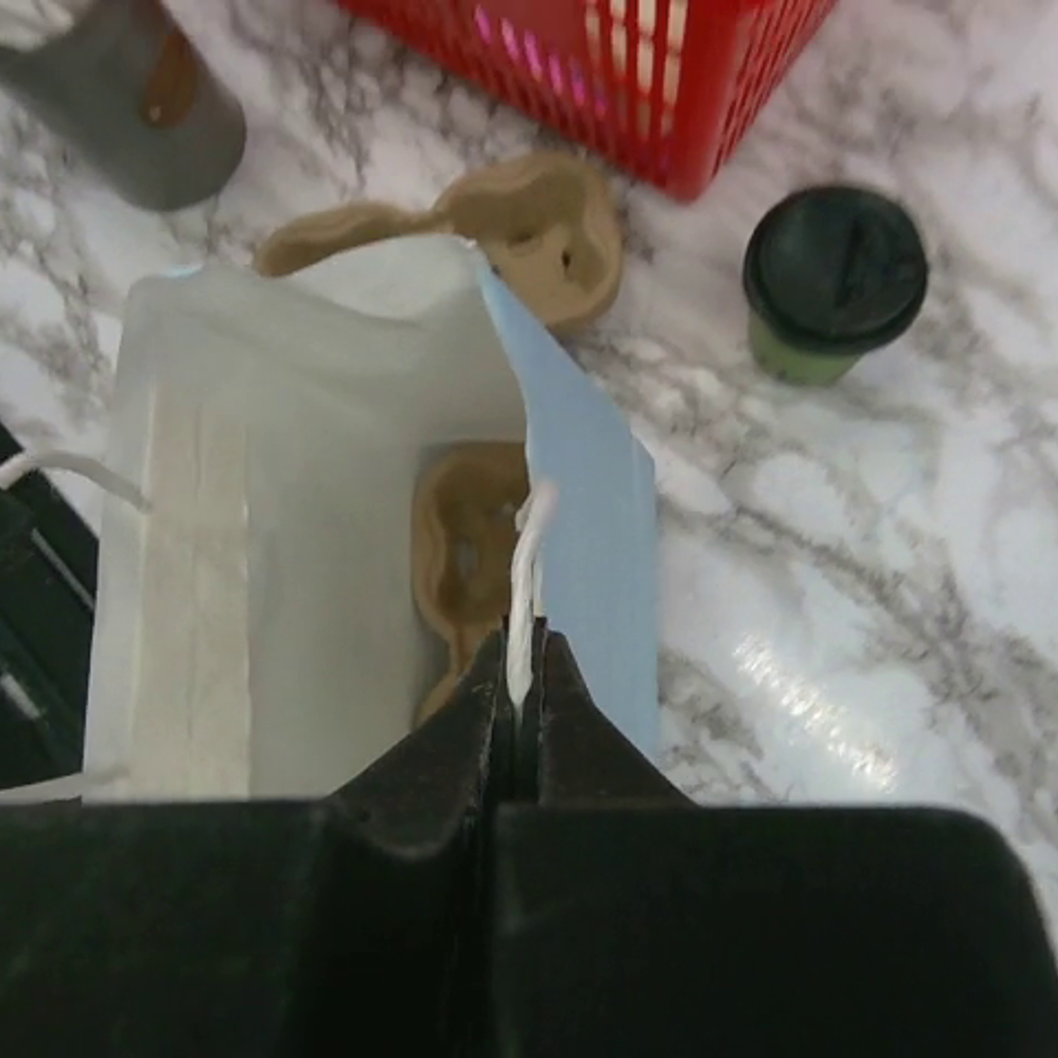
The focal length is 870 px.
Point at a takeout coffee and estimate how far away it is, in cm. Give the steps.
Location: (832, 287)
Opposite edges: (743, 284), (926, 284)
Span in the image = 926 − 743 = 183 px
Real span ≈ 8.6 cm
Distance = focal length × real span ÷ span in the image = 870 × 8.6 ÷ 183 = 40.9 cm
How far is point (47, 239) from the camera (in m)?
0.593
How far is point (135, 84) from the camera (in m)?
0.483
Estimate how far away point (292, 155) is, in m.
0.585
